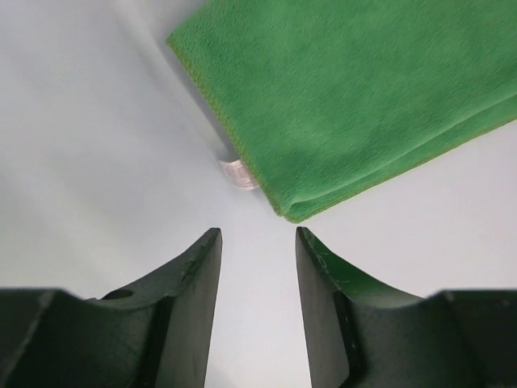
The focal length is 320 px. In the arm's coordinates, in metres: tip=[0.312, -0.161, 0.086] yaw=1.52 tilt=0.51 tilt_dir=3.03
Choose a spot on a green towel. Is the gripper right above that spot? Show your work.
Green towel: at (334, 96)
Going straight down, the gripper lands at: (251, 177)
Error right in the picture ≈ 0.053 m
Error up in the picture ≈ 0.054 m
Picture right, in the arm's axes = (cos(yaw), sin(yaw)) = (cos(1.52), sin(1.52)) = (0.051, 0.999)
Picture up, in the arm's axes = (-sin(yaw), cos(yaw)) = (-0.999, 0.051)
Move = error right × picture right + error up × picture up = 0.053 × (0.051, 0.999) + 0.054 × (-0.999, 0.051) = (-0.051, 0.056) m
Target = tip + move = (0.312, -0.161) + (-0.051, 0.056) = (0.261, -0.105) m
Length of the move = √((-0.051)² + 0.056²) = 0.076 m
Lined up (within 0.02 m)? 0.076 ≥ 0.02, so no
